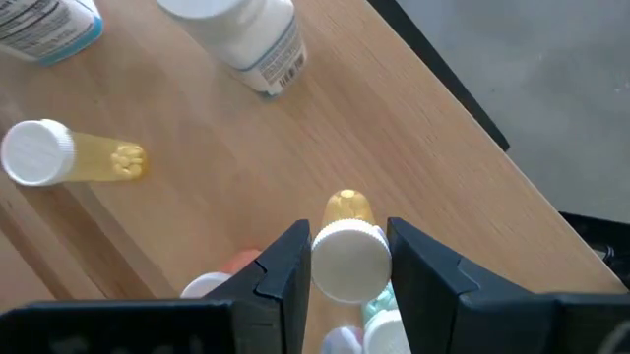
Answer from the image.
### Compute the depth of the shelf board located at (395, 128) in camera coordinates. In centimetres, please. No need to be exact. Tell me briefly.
About 18 centimetres from the camera.

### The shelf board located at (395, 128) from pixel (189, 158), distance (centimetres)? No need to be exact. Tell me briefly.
Looks like 12 centimetres.

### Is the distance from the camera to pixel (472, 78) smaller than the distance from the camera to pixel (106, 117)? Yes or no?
no

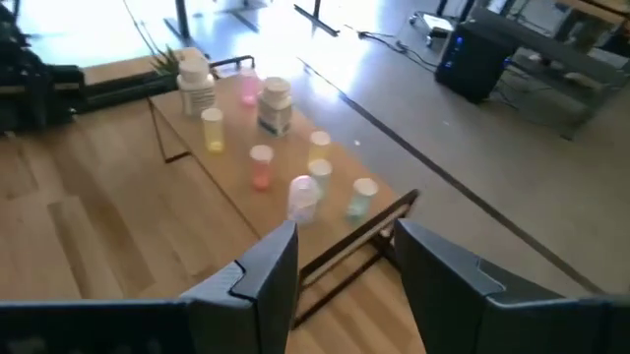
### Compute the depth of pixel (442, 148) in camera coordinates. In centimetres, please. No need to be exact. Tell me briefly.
About 220 centimetres from the camera.

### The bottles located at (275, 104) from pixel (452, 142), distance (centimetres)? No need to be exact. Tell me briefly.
Looks like 208 centimetres.

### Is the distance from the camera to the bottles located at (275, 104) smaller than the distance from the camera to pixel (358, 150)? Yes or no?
yes

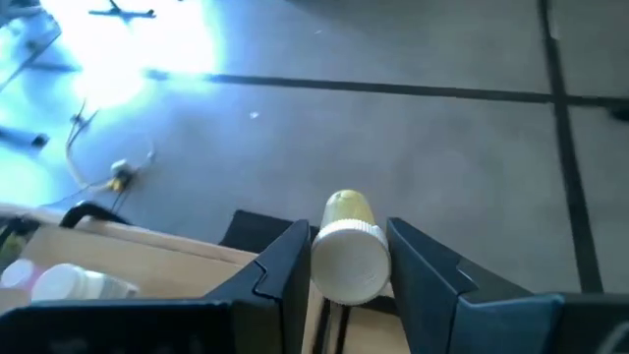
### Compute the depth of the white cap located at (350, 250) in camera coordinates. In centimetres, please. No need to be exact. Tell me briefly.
About 10 centimetres from the camera.

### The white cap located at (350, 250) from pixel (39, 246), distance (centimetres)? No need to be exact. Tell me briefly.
Looks like 48 centimetres.

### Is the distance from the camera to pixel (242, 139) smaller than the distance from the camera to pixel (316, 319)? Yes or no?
no

